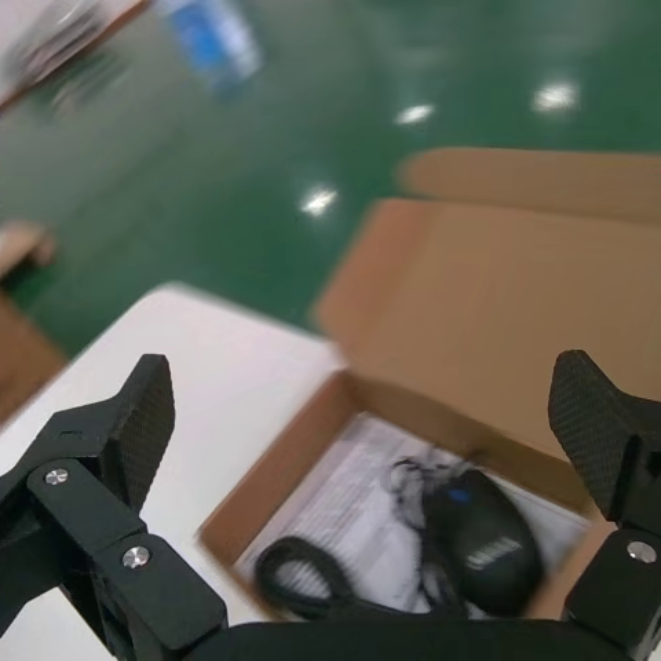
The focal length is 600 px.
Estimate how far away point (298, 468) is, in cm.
50.3
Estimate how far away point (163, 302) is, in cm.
79.5
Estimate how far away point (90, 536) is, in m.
0.086
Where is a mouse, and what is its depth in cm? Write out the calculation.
Pixel: (477, 526)
Opposite edges: (446, 567), (526, 523)
Size in the image = √((526 − 446)² + (567 − 523)²) = 91 px
Physical size ≈ 5.7 cm
Depth = focal length × physical size / size in the image = 600 × 5.7 / 91 = 37.6 cm
